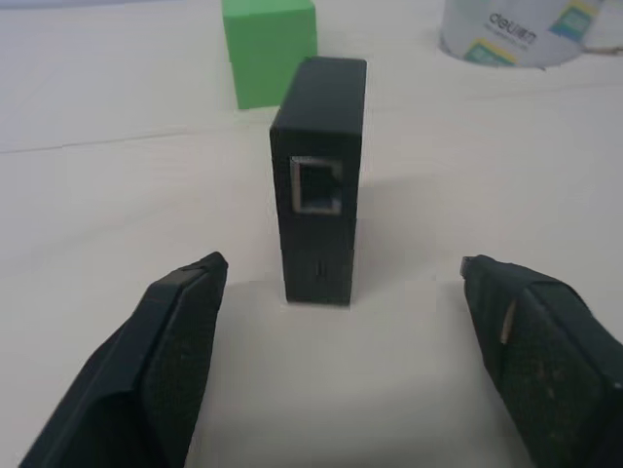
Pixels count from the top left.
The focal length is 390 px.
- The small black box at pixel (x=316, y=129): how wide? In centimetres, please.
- approx. 1.9 cm
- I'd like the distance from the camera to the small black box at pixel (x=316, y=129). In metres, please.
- approx. 0.080 m
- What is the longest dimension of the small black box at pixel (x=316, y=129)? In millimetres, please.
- approx. 70 mm
